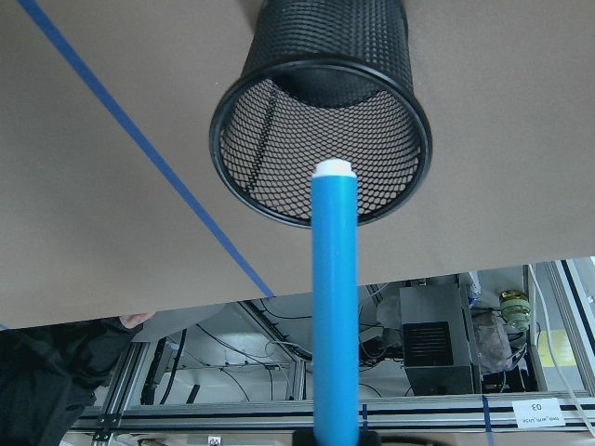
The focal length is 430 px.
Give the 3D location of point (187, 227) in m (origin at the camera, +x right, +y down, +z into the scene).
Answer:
(-0.097, 0.005, 0.377)

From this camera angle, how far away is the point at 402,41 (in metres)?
0.192

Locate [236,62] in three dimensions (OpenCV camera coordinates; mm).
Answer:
(-36, -93, 251)

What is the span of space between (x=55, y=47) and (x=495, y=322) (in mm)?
1860

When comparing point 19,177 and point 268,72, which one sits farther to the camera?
point 19,177

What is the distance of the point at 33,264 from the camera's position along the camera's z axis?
45.3 cm

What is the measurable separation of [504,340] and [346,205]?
190.2 centimetres

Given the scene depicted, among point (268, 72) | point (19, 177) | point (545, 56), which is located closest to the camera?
point (268, 72)

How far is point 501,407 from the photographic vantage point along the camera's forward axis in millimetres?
840

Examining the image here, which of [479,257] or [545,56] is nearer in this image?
[545,56]

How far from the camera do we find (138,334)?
1160 mm

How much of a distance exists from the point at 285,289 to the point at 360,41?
307mm

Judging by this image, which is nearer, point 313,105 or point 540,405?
point 313,105

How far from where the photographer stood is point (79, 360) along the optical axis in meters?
1.082

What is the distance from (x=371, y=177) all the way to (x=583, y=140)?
156 millimetres

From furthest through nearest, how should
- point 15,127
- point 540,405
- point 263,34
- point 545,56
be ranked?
point 540,405, point 15,127, point 545,56, point 263,34

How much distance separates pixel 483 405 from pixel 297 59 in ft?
2.973

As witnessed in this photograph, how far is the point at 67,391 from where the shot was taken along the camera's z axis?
3.479 ft

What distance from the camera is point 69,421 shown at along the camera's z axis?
42.99 inches

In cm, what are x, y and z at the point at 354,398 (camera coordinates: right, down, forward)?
(1.6, 5.1, 12.3)

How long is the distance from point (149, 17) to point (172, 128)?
76 mm

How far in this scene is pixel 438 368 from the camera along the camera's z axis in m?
1.359

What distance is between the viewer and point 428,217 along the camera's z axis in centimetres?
33.5
